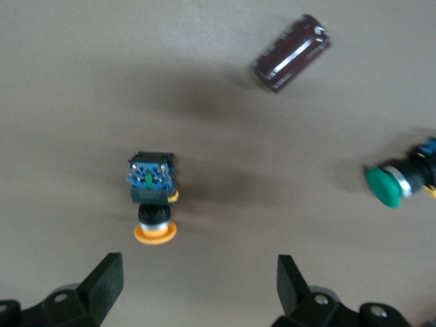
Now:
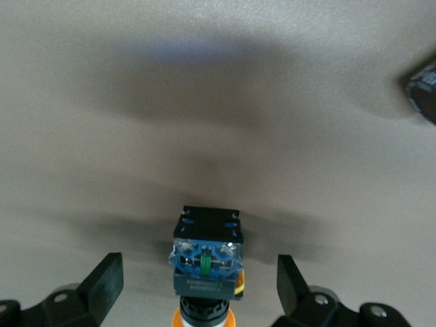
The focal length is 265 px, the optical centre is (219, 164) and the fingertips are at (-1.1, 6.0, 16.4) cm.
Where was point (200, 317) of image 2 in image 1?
[149, 217]
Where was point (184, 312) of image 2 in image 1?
[140, 217]
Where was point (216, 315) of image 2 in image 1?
[160, 216]
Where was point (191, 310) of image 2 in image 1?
[144, 214]
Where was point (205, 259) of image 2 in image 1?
[148, 176]
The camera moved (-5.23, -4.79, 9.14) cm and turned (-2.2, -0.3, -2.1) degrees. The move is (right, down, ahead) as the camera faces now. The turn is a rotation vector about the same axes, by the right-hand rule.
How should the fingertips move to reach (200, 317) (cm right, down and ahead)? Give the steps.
In image 1: (149, 217)
Lens distortion: small
With the camera's turn undone = (149, 217) rotated by (2.2, 0.3, 2.1) degrees = (149, 204)
Parallax in y = 204 - 317 = -113 px
Pixels from centre = 204 - 164 = 40 px
Depth = (focal length · move down - pixels from centre · move ahead) / parallax = (265 · (-4.79) - 40 · 9.14) / (-113) = (-1269.35 - 365.6) / (-113) = -1634.95 / (-113) = 14.5 cm
Right of the camera = (x - centre x) · depth / focal length = (200 - 219) · 14.5 / 265 = -1.0 cm
Down from the camera = (y - centre y) · depth / focal length = (317 - 164) · 14.5 / 265 = 8.4 cm
From the fingertips = (right, down, depth) - fingertips = (-1.0, 8.4, 14.5) - (-1.1, 6.0, 16.4) = (0.1, 2.4, -1.9) cm
Between the fingers? no
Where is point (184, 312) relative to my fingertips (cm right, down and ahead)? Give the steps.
In image 1: (140, 217)
Lens distortion: small
With the camera's turn undone = (140, 217) rotated by (2.2, 0.3, 2.1) degrees = (140, 204)
Parallax in y = 204 - 312 = -108 px
Pixels from centre = 204 - 164 = 40 px
Depth = (focal length · move down - pixels from centre · move ahead) / parallax = (265 · (-4.79) - 40 · 9.14) / (-108) = (-1269.35 - 365.6) / (-108) = -1634.95 / (-108) = 15.1 cm
Right of the camera = (x - centre x) · depth / focal length = (184 - 219) · 15.1 / 265 = -2.0 cm
Down from the camera = (y - centre y) · depth / focal length = (312 - 164) · 15.1 / 265 = 8.4 cm
From the fingertips = (right, down, depth) - fingertips = (-2.0, 8.4, 15.1) - (-1.1, 6.0, 16.4) = (-0.9, 2.4, -1.3) cm
Between the fingers? no
